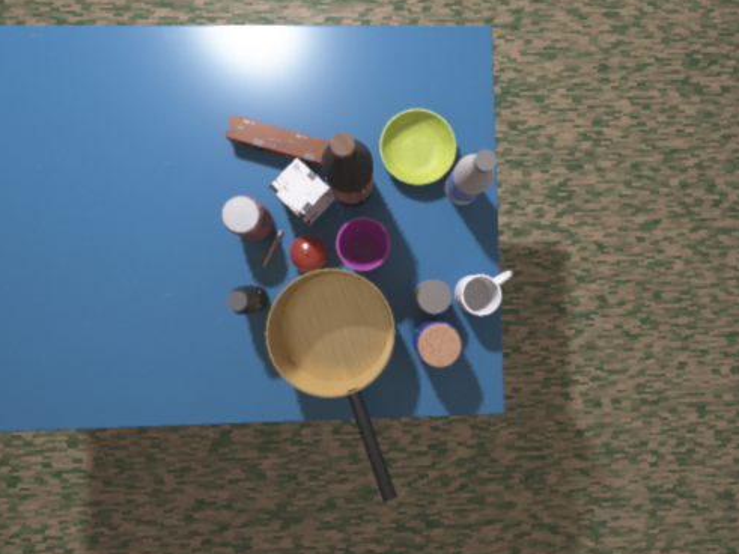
As for the bottle at pixel <247, 300> and the spot at <246, 100>, the farther away is the spot at <246, 100>.
Straight-line distance, the bottle at pixel <247, 300> to the box at pixel <303, 191>: 19 centimeters.
A string stretched from the jar at pixel <247, 217> to the mug at pixel <480, 292> would measure 42 centimeters.
Seen from the camera, the mug at pixel <480, 292> lies at a depth of 100 centimeters.
The nearer to the camera, of the jar at pixel <247, 217> and the spot at <316, 428>, is the jar at pixel <247, 217>.
In this image, the depth of the box at pixel <303, 191> is roughly 90 centimeters.
The spot at <300, 246> is at a depth of 96 centimeters.
